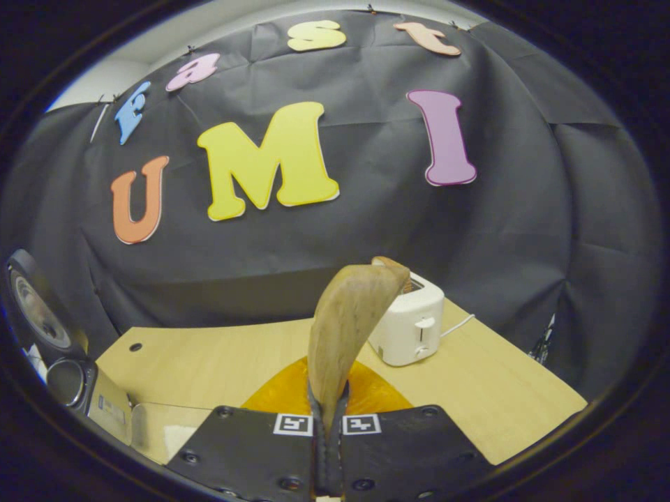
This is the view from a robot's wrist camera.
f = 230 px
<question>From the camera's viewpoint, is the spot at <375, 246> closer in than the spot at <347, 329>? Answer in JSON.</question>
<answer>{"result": false}</answer>
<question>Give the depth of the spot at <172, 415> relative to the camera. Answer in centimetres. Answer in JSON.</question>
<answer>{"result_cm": 23.0}</answer>
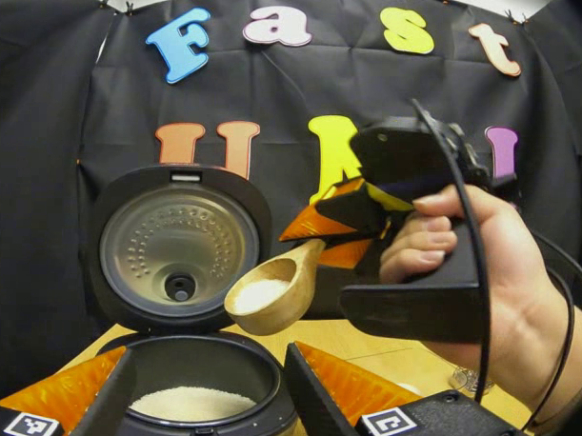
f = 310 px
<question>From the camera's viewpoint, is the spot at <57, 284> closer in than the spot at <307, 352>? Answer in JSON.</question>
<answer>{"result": false}</answer>
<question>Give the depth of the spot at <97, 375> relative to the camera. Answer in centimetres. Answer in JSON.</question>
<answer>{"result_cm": 9.1}</answer>
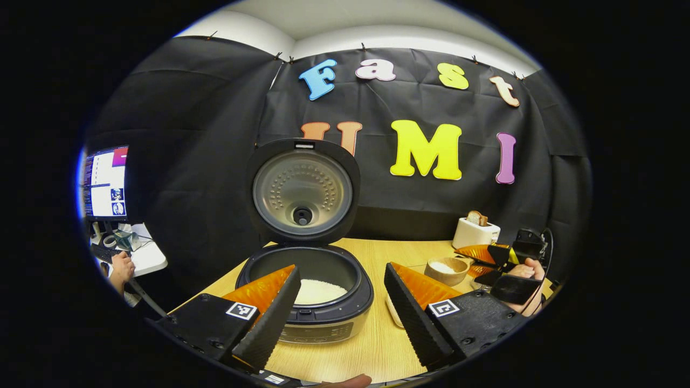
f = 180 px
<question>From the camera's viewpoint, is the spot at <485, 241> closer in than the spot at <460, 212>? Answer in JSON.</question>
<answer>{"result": true}</answer>
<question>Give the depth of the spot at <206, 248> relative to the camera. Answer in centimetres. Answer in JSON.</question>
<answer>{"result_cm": 60.8}</answer>
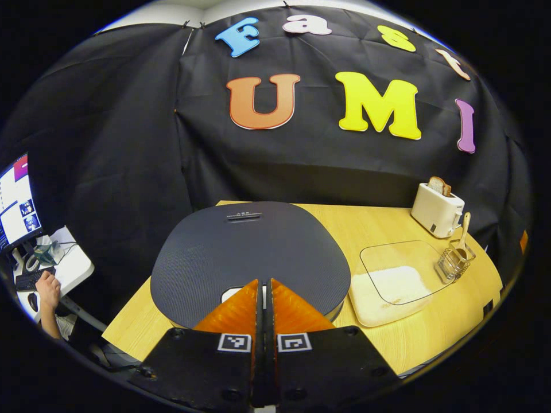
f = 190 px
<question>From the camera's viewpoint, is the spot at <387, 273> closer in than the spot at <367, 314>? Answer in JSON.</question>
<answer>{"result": false}</answer>
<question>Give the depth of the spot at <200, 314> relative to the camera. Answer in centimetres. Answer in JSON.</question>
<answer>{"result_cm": 12.0}</answer>
